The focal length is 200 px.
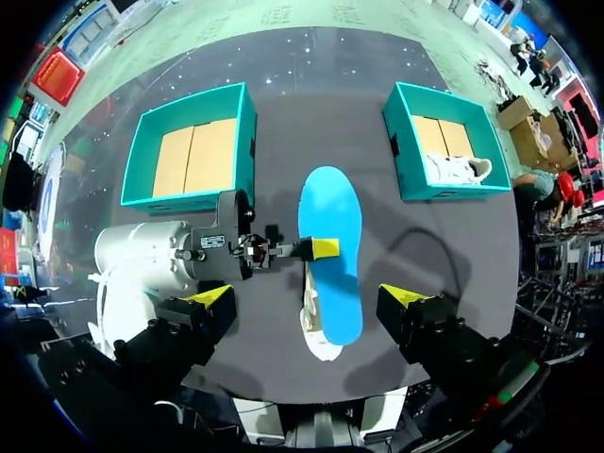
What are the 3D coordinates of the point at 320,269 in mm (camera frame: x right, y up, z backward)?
(17, -65, -245)

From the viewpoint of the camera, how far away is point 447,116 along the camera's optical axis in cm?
50.6

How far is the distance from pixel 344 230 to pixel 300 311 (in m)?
0.310

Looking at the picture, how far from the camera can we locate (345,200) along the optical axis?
0.897 feet

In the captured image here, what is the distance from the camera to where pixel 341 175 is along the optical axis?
0.287m

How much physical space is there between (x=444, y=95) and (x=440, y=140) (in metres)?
0.159

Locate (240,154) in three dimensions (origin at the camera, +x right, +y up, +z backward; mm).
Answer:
(-144, 137, -403)

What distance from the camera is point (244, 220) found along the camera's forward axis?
243 mm

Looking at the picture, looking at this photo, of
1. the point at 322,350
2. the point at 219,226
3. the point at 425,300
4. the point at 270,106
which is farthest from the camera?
the point at 270,106

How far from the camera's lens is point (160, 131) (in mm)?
519

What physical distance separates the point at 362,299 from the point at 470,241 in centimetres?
40.5

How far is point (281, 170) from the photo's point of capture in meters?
0.522

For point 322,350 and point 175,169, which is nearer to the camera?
point 322,350

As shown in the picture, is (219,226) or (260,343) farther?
(260,343)

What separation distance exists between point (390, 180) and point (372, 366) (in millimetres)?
537

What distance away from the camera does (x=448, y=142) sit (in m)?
0.519

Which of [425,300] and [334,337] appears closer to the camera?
[425,300]

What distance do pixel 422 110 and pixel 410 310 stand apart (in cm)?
66.5

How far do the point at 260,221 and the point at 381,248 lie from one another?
321 mm

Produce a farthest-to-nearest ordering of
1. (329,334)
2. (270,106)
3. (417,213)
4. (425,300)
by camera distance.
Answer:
(270,106), (417,213), (329,334), (425,300)

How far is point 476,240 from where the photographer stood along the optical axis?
48.0cm

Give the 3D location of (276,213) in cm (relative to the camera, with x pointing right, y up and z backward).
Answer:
(-7.8, 0.9, -50.6)

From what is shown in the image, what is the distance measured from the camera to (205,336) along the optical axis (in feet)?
0.219
